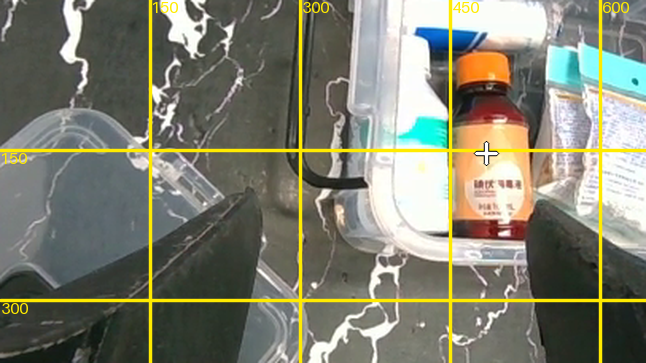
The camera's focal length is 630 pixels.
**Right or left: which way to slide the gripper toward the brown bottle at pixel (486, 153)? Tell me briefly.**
Right!

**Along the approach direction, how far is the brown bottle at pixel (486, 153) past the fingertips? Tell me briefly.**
Approximately 11.2 centimetres.

